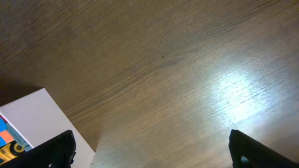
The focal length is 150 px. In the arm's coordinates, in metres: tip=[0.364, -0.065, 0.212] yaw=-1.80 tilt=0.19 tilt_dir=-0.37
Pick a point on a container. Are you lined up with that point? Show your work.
Container: pixel (33, 117)
Where the gripper would land: (145, 75)
Gap right in the image ≈ -0.191 m
Gap up in the image ≈ -0.061 m
Image right, in the arm's axes = (cos(yaw), sin(yaw)) = (cos(-1.80), sin(-1.80)) = (-0.227, -0.974)
Image up, in the arm's axes = (-sin(yaw), cos(yaw)) = (0.974, -0.227)
Move = gap right × image right + gap up × image up = -0.191 × (-0.227, -0.974) + (-0.061) × (0.974, -0.227) = (-0.016, 0.200) m
Target = tip + move = (0.364, -0.065) + (-0.016, 0.200) = (0.348, 0.135) m
Length of the move = √((-0.016)² + 0.200²) = 0.201 m
Lined up (within 0.02 m)? 0.201 ≥ 0.02, so no
